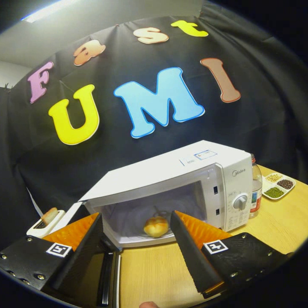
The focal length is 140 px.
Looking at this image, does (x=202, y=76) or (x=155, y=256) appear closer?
(x=155, y=256)

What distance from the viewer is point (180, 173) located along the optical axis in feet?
0.833

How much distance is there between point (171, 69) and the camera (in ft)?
1.792

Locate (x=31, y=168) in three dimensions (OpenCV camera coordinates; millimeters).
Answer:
(-738, 92, 607)

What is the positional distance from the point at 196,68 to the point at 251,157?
1.880 feet

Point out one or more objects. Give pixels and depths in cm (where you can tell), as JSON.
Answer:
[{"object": "white microwave", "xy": [200, 171], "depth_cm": 24.9}, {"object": "round golden bun", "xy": [156, 226], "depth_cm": 31.4}, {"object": "white toaster", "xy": [45, 222], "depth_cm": 30.0}, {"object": "wooden table", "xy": [149, 273]}, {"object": "bottle", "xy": [256, 188]}]

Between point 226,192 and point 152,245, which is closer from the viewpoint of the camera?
point 226,192

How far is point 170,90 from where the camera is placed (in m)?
0.566

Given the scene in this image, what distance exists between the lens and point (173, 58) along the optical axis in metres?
0.535

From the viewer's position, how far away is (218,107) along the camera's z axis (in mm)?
571

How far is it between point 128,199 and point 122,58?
2.417 feet

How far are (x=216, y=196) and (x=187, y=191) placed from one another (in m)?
0.236

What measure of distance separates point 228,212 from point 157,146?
0.441 meters

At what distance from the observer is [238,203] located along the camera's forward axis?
0.798 feet

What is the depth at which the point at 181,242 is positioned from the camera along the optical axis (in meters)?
0.101

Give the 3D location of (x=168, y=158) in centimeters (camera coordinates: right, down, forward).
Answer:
(4.1, 1.6, 40.1)

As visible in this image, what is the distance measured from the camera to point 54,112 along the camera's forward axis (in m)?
0.595
